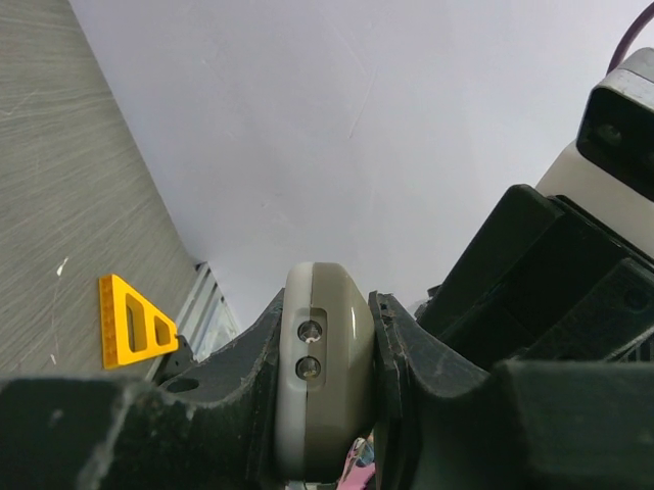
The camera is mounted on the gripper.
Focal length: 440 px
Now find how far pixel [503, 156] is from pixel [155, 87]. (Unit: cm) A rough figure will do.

Just about 56 cm.

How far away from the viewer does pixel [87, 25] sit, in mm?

That's 611 mm.

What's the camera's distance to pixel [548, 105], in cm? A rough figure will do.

It's about 71 cm away.

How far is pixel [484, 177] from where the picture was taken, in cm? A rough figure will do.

Looks like 75 cm.

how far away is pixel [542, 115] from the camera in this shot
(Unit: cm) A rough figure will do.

71 cm from the camera.

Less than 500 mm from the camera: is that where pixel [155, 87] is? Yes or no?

No.

